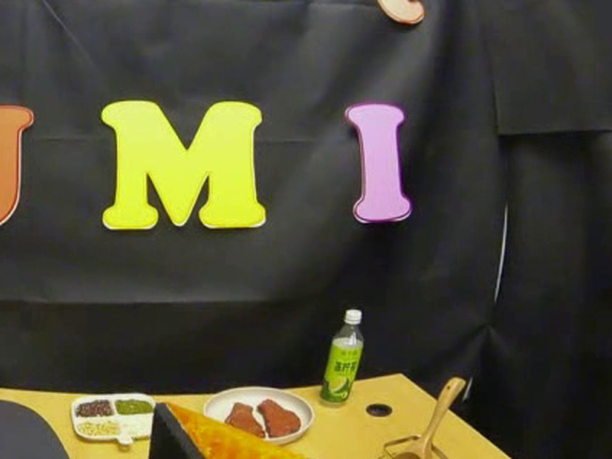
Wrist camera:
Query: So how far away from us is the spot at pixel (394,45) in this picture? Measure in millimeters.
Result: 1068 millimeters.
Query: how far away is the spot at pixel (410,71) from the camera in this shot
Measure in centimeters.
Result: 107.1 centimeters.
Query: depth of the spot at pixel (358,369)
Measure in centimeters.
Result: 112.5 centimeters.
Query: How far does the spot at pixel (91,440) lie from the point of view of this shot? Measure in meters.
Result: 0.599 meters.
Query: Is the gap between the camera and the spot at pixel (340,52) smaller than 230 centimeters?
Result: Yes.
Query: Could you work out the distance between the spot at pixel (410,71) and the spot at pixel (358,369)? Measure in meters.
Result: 0.803 meters.
